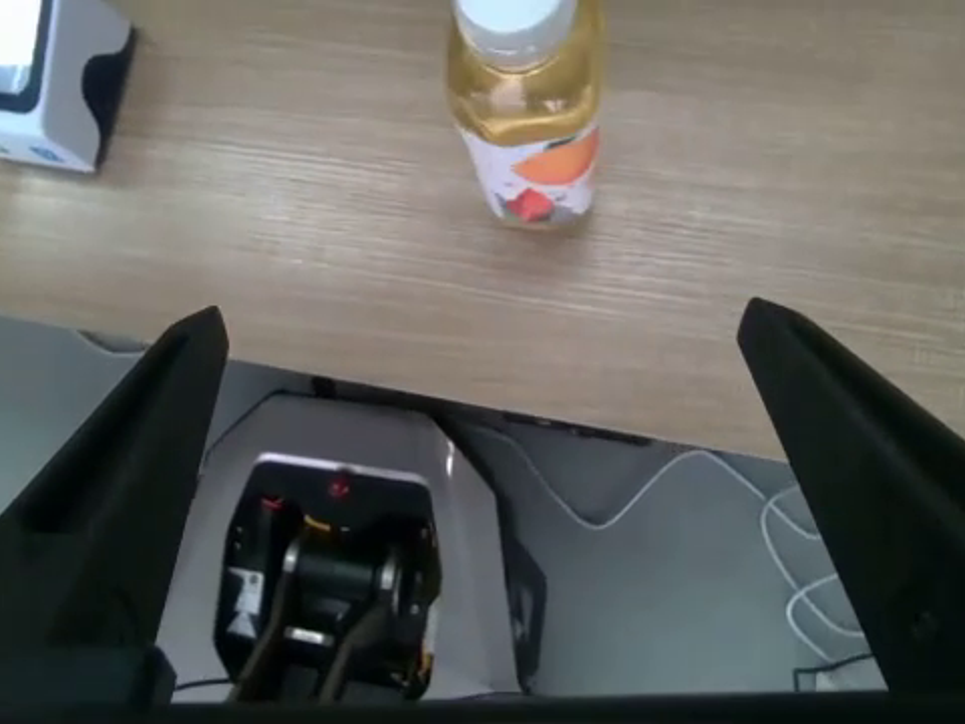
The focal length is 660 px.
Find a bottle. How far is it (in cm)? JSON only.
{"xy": [525, 43], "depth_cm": 21.0}
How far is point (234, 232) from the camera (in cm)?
42.7
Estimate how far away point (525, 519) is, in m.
1.104
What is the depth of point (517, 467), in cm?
111.5
